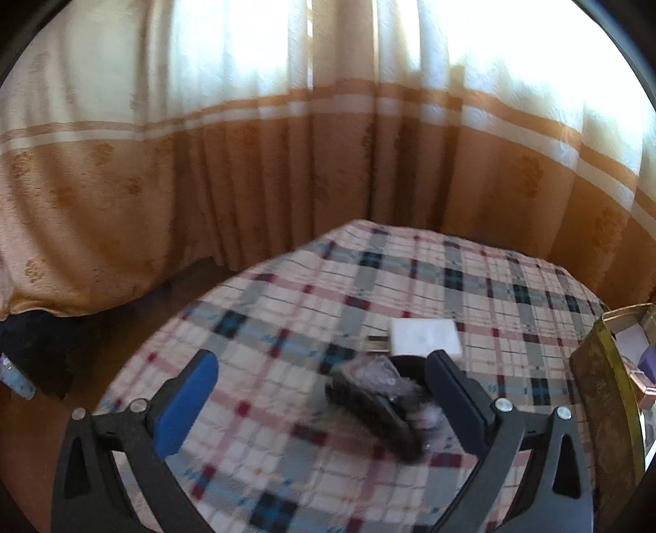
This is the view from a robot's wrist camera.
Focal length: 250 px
If you measured straight from the spot at pixel 527,208 to the white block located at 424,337 with a ruler, what would you get? Roughly is fine.
Answer:
37 cm or so.
From where this photo was taken, how far away is the plaid tablecloth located at 287,328? Roughly is fine.
Answer:
About 18 cm from the camera.
I need to know which of the spot at pixel 256,301 and the white block located at 424,337 is farther from the camera.
Answer:
I'd go with the spot at pixel 256,301.
From the viewpoint of this shot, is the spot at pixel 242,106 under 30 cm away?
Answer:
No
the depth at the spot at pixel 327,311? Roughly is fine.
Answer:
Approximately 19 cm.
How far is the spot at pixel 209,136 from me, looking through this camera? Roughly is fine.
Answer:
It's about 69 cm away.
Is the spot at pixel 392,307 more remote from the camera than the spot at pixel 224,148?
Answer:
No
Given 10 cm, is the spot at pixel 527,208 nearer the camera than that?
Answer:
No
